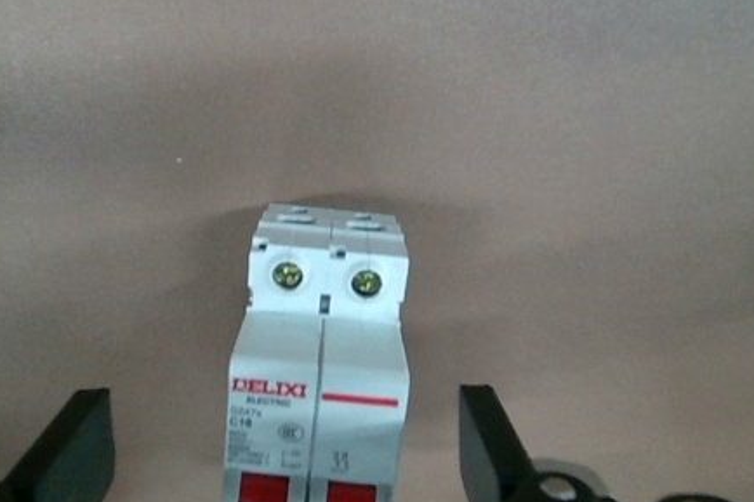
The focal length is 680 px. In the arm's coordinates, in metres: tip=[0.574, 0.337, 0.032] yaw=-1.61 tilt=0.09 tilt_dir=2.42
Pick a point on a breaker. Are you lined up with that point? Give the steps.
Breaker: at (320, 402)
Spot straight below the gripper: (284, 405)
Gap right in the image: about 0.010 m
Gap up in the image: about 0.018 m
Image right, in the arm's axes = (cos(yaw), sin(yaw)) = (cos(-1.61), sin(-1.61)) = (-0.039, -0.999)
Image up, in the arm's axes = (-sin(yaw), cos(yaw)) = (0.999, -0.039)
Move = gap right * image right + gap up * image up = 0.010 * (-0.039, -0.999) + 0.018 * (0.999, -0.039) = (0.018, -0.011) m
New position = tip + move = (0.574, 0.337) + (0.018, -0.011) = (0.592, 0.326) m
Distance to move = sqrt(0.018^2 + (-0.011)^2) = 0.021 m
Lined up (within 0.02 m)? 0.021 >= 0.02, so no
